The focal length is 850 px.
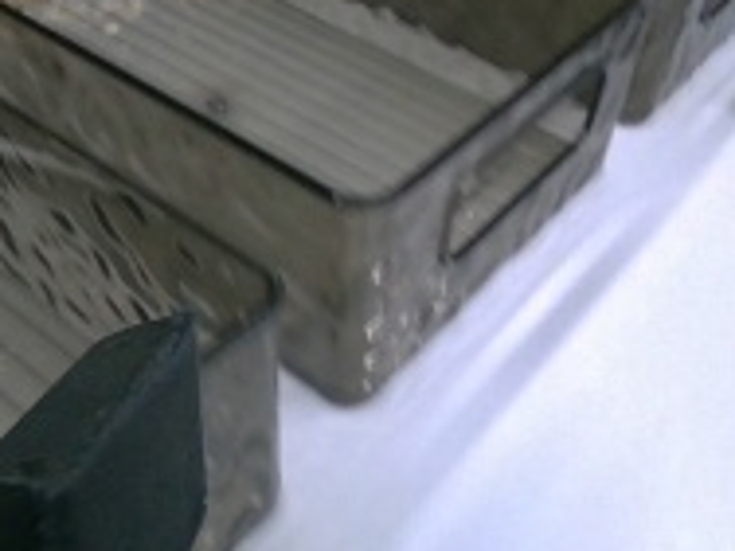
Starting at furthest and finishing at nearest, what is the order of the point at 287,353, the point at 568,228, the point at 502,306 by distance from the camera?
the point at 568,228
the point at 502,306
the point at 287,353

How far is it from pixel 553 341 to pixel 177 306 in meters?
0.12

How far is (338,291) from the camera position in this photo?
20.4cm

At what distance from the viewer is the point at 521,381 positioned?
0.810ft

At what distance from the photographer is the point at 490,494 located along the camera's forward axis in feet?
0.73

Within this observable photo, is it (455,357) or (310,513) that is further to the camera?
(455,357)

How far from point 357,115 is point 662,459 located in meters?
0.17

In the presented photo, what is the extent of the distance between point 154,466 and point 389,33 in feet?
0.99

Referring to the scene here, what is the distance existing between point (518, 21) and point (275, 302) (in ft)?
0.64

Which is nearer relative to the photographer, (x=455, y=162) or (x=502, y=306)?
(x=455, y=162)

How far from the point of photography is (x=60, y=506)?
64mm

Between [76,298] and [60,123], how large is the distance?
0.164ft

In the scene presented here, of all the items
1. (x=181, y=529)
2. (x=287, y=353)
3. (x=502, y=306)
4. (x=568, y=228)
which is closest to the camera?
(x=181, y=529)

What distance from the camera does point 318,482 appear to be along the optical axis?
0.22 m

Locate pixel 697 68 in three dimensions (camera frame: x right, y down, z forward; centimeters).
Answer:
(14.3, -9.0, 36.5)

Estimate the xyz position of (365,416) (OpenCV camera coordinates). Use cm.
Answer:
(0.0, 3.9, 23.6)

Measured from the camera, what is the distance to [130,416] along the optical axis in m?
0.08

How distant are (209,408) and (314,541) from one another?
2.62 inches

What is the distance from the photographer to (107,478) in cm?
7.1

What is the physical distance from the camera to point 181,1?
379 millimetres

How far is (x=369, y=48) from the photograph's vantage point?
36.1cm

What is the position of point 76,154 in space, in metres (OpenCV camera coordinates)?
(-0.063, -0.026, 0.190)
